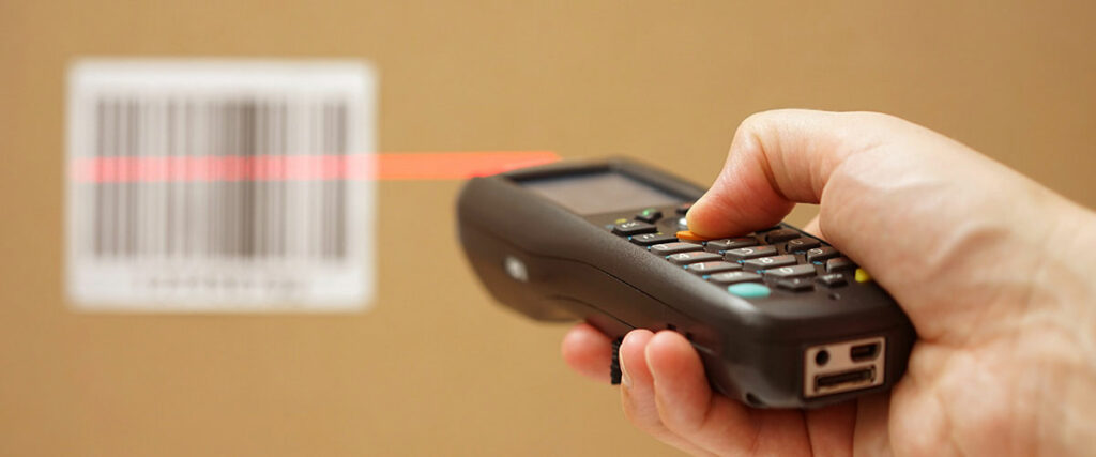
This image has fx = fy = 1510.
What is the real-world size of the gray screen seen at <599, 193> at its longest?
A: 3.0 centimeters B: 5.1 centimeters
B: 5.1 centimeters
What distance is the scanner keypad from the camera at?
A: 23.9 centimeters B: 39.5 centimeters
B: 39.5 centimeters
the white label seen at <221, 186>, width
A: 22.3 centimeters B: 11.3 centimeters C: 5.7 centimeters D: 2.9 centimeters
B: 11.3 centimeters
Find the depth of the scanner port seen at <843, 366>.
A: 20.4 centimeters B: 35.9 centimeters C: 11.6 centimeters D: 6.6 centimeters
B: 35.9 centimeters
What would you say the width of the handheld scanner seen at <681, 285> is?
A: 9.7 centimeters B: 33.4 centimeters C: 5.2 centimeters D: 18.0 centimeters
C: 5.2 centimeters
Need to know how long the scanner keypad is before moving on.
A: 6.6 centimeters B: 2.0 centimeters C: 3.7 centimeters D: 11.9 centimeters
A: 6.6 centimeters
